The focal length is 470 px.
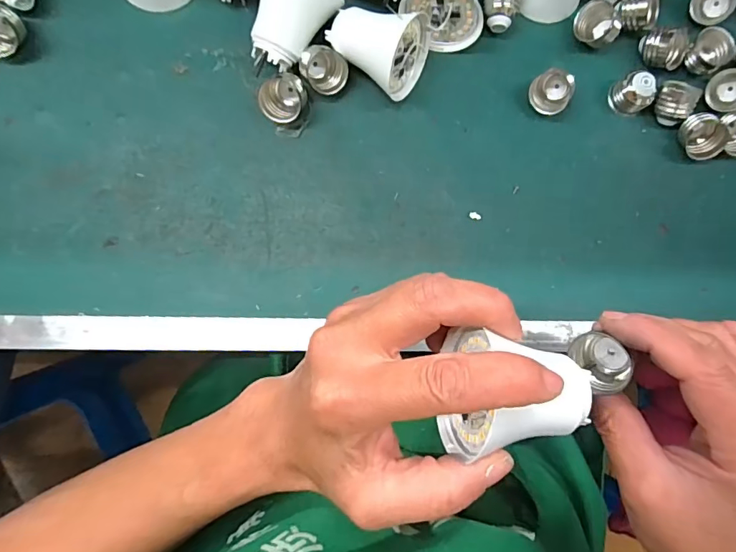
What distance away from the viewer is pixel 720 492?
0.549 ft

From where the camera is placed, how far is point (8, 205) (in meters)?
0.316

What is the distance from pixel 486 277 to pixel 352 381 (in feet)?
0.561

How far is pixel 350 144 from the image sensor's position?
0.309 m

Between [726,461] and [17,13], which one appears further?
[17,13]

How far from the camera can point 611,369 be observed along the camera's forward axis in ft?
0.670

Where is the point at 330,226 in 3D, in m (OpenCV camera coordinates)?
(-0.023, -0.033, 0.310)

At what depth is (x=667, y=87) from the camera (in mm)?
283

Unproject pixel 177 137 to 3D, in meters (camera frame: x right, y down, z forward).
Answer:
(-0.121, -0.090, 0.314)

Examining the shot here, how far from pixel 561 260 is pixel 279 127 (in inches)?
8.12

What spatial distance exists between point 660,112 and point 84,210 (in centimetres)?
38.0

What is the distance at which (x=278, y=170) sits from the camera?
312mm

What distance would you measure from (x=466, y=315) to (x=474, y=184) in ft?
0.541

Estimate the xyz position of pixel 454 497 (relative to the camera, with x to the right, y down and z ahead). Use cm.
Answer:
(3.1, 7.7, 16.6)

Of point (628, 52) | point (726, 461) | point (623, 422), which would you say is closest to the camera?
point (726, 461)

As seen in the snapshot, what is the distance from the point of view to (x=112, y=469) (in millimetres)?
255

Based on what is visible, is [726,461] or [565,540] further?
[565,540]

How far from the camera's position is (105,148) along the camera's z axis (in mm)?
314

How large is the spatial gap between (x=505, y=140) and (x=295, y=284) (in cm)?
16.9

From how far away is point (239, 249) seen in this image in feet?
1.016

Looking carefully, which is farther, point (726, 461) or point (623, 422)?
point (623, 422)

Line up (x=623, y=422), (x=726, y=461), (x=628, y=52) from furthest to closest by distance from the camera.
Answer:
(x=628, y=52), (x=623, y=422), (x=726, y=461)

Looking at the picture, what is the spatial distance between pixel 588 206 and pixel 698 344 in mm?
152
